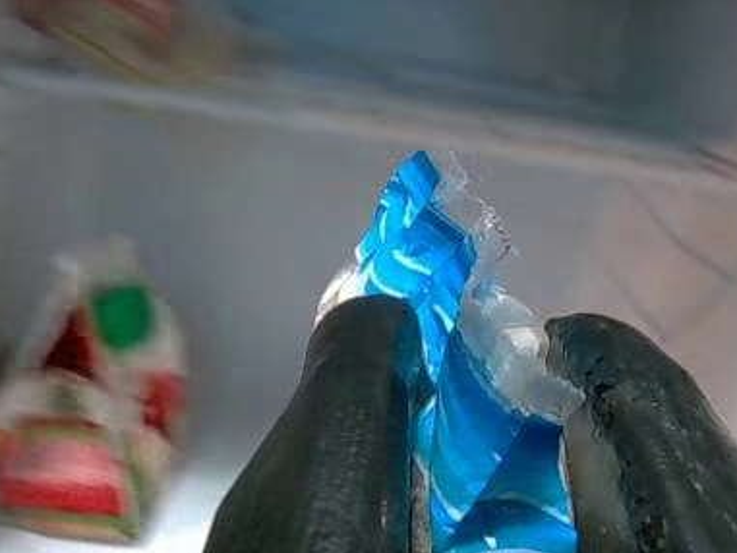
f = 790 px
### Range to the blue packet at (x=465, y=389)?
Around 81 mm.

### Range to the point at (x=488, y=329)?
Around 93 mm.

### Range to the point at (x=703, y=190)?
Around 348 mm.

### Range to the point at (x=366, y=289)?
Around 116 mm.

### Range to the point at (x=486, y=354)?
Around 86 mm.

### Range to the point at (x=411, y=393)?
Around 75 mm.

